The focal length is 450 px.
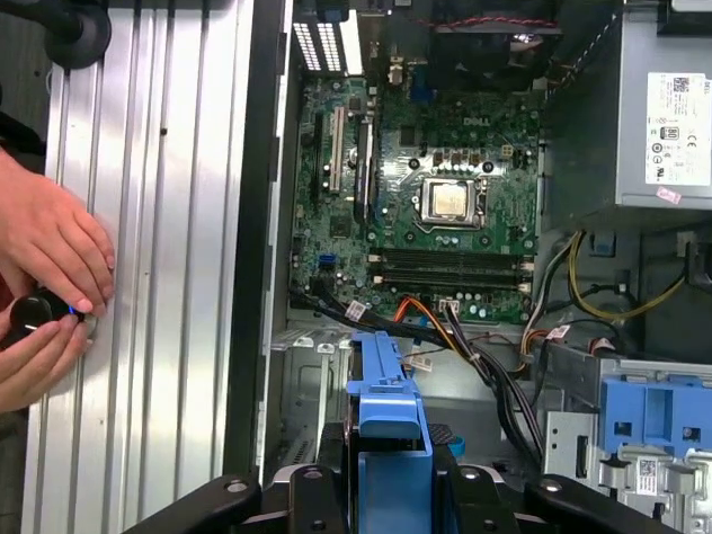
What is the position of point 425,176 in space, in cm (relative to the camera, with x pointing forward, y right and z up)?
(46.1, 7.1, 9.3)

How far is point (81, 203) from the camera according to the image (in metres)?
0.501

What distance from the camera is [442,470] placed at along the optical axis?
11.8 centimetres

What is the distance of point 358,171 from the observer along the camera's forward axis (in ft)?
1.292

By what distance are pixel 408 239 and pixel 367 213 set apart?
0.068 metres

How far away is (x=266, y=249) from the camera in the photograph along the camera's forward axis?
31.0 centimetres

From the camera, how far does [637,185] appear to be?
0.308 m

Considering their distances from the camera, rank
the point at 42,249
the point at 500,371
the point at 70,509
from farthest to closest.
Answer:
the point at 70,509
the point at 42,249
the point at 500,371

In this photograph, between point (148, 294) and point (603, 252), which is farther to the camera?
point (148, 294)

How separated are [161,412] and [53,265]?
0.190 m

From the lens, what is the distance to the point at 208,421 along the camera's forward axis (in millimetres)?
477

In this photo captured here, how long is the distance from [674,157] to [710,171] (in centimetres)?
2.6

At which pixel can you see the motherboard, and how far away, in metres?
(447, 212), 0.453 metres

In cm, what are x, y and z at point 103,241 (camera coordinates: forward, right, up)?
(48.4, -27.6, 2.8)

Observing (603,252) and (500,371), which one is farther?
(603,252)

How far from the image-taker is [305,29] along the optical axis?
1.263 ft

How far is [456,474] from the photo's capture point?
112 mm

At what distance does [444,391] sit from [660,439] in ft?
0.686
